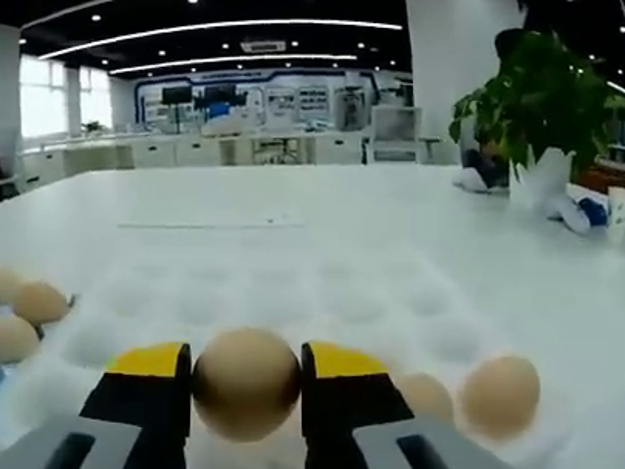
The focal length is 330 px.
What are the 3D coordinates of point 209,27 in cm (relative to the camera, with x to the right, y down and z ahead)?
(-149.1, -323.5, 417.2)

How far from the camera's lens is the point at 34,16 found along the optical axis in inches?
96.18

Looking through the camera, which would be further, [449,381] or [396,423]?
[449,381]

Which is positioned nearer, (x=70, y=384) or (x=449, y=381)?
(x=70, y=384)

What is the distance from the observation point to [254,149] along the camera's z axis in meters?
2.937

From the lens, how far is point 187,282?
24.9 centimetres

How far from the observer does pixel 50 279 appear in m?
0.267

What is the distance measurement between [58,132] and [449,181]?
596.7cm

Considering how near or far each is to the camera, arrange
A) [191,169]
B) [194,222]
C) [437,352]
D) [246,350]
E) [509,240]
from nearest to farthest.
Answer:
[246,350]
[437,352]
[509,240]
[194,222]
[191,169]

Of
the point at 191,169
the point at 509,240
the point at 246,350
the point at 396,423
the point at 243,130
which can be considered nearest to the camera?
the point at 396,423

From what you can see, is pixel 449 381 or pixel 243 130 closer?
pixel 449 381

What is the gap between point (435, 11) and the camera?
2806mm

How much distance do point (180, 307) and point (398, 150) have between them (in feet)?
9.350

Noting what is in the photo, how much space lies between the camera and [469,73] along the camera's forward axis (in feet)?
9.024

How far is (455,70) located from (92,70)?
5.583 meters

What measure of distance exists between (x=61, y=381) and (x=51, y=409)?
0.021 meters

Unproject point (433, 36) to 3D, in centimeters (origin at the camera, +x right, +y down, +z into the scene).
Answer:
(148.0, -210.7, 300.1)

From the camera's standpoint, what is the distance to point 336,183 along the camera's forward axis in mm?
771

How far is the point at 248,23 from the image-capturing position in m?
4.284

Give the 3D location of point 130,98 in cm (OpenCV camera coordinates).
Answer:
(-312.7, -236.8, 471.0)

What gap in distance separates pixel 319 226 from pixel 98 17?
5169 mm

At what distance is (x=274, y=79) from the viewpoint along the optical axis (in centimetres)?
515.7

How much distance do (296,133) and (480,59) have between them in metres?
2.117
